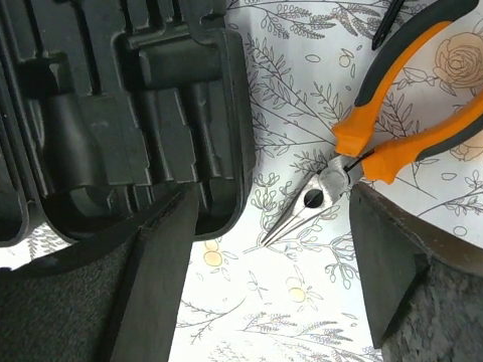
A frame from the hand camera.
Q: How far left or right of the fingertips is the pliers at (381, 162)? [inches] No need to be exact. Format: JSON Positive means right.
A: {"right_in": 2}
